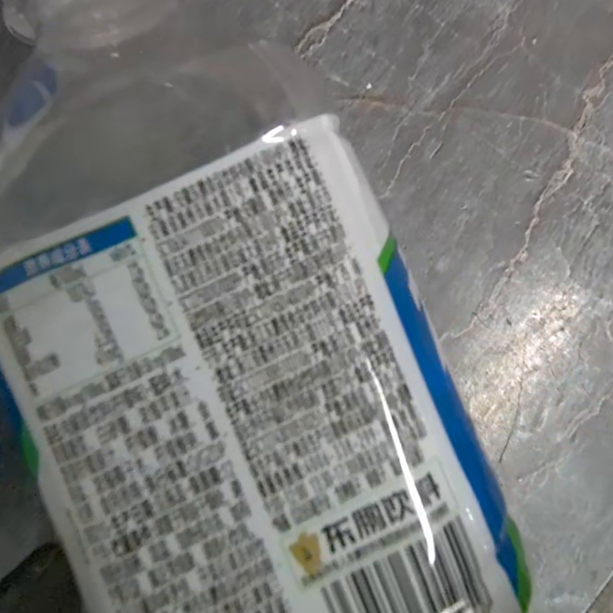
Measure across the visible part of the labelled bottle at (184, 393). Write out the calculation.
Actual size ≈ 5.5 cm
Edges: (28, 460), (416, 296)
Size in pixels = √((416 − 28)² + (460 − 296)²) = 421 px
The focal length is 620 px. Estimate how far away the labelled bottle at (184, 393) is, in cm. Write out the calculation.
Distance = focal length × actual size / size in pixels = 620 × 5.5 / 421 = 8.1 cm
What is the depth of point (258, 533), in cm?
7.9
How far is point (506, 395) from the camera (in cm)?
14.9
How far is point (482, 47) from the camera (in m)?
0.154
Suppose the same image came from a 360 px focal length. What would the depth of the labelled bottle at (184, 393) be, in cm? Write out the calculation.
Distance = focal length × actual size / size in pixels = 360 × 5.5 / 421 = 4.7 cm
